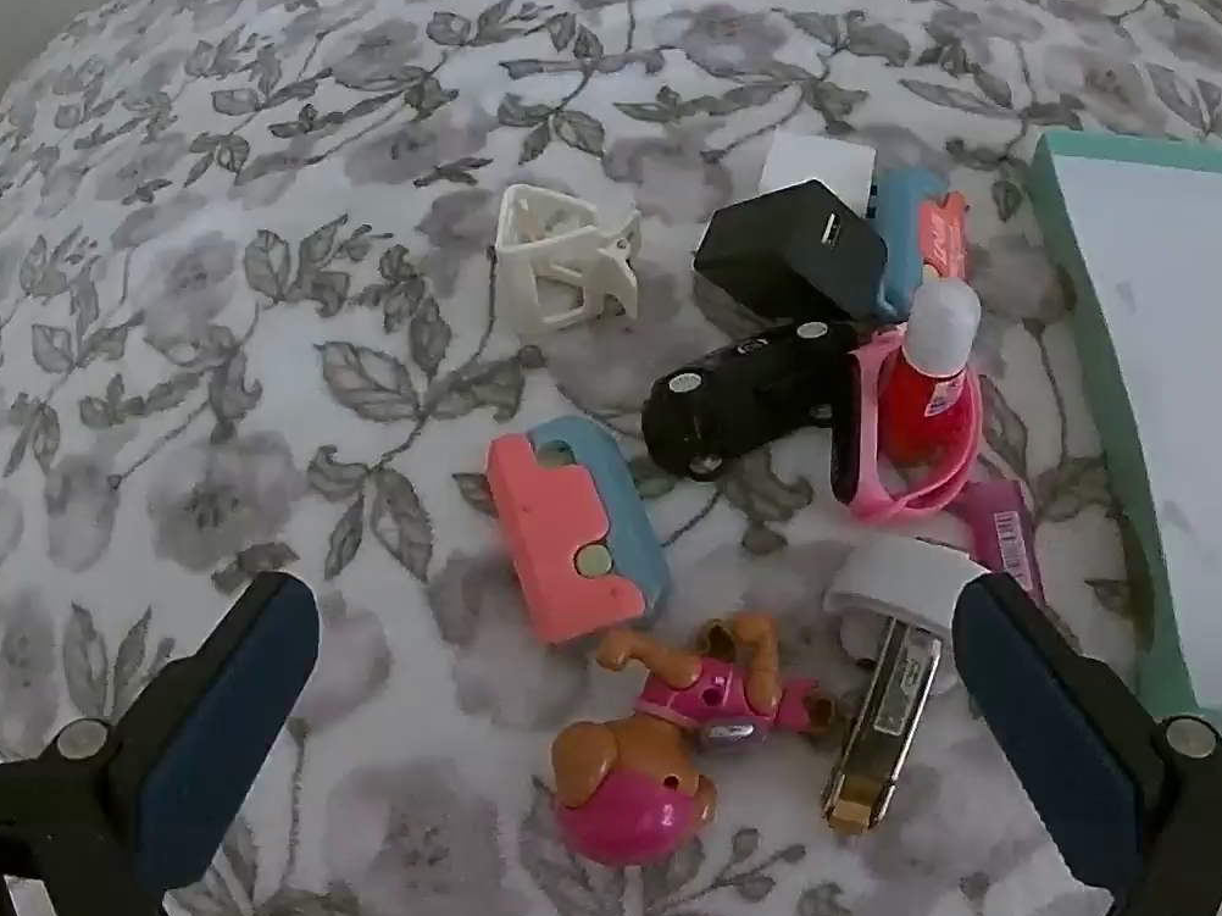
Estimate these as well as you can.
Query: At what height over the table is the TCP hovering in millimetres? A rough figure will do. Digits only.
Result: 98
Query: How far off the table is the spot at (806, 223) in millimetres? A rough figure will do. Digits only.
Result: 53
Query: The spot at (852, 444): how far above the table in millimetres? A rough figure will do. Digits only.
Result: 23
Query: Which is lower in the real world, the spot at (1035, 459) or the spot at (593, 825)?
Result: spot at (1035, 459)
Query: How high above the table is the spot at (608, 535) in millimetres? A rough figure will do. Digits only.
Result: 17
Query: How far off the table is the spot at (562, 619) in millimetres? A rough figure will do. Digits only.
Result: 19
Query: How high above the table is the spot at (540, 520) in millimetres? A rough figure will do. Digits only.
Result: 19
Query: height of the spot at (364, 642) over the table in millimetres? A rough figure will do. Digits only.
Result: 0
